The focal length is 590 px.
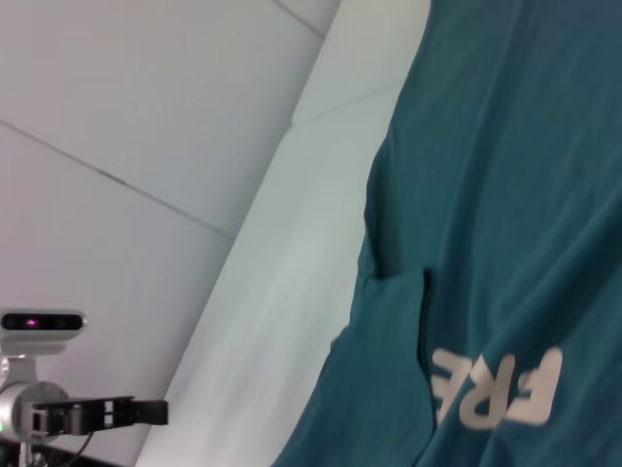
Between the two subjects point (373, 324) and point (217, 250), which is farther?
point (217, 250)

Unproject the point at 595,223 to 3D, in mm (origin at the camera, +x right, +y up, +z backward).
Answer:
(162, 8, -346)

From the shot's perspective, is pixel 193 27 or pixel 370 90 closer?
pixel 370 90

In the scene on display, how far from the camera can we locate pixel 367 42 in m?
0.87

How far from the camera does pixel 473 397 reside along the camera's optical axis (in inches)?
14.43

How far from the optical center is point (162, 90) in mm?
969

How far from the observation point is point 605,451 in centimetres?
30.5

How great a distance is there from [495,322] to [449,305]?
0.04 metres

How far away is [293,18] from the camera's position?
1.06m

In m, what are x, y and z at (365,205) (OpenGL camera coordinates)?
(0.051, 0.031, -0.604)

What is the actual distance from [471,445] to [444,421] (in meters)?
0.02

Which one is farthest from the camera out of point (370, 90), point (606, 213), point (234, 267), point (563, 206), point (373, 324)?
point (234, 267)

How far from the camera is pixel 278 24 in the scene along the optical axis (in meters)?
1.05

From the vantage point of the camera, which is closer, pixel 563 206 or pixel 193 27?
pixel 563 206

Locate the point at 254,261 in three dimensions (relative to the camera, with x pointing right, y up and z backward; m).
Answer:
(-0.091, -0.037, -0.858)

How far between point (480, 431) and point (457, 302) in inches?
4.20

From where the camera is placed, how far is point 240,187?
40.69 inches

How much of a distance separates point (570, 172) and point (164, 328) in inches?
29.48

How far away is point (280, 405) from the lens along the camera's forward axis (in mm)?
613

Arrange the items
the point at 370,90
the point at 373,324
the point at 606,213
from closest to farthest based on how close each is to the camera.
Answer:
the point at 606,213
the point at 373,324
the point at 370,90

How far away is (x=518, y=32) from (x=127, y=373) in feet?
2.54

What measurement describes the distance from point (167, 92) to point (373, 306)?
621 millimetres

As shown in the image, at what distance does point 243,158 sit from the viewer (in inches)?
40.66
